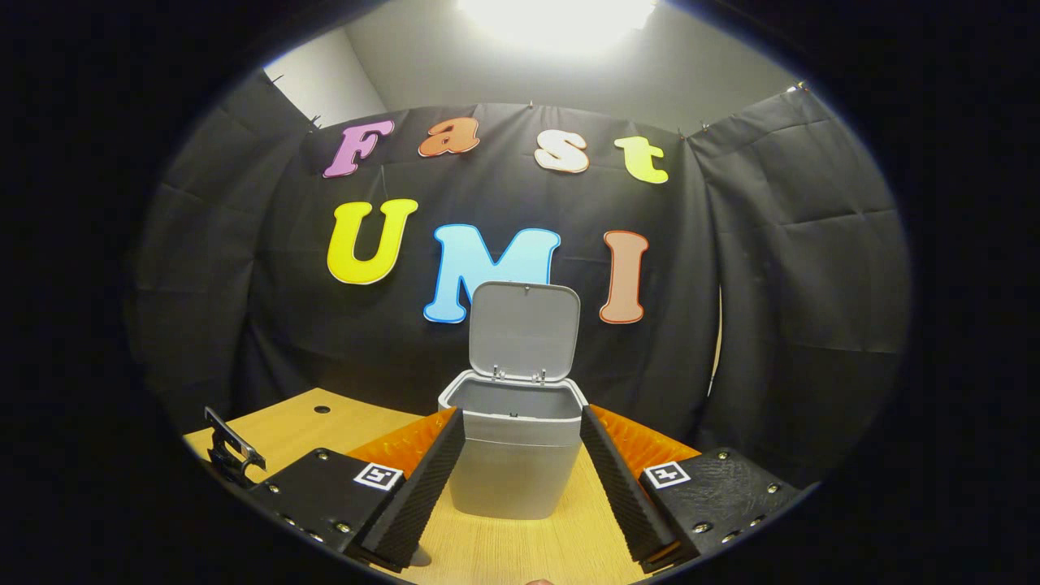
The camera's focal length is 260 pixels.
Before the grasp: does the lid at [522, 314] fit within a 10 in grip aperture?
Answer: yes
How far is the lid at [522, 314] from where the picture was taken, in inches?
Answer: 17.6
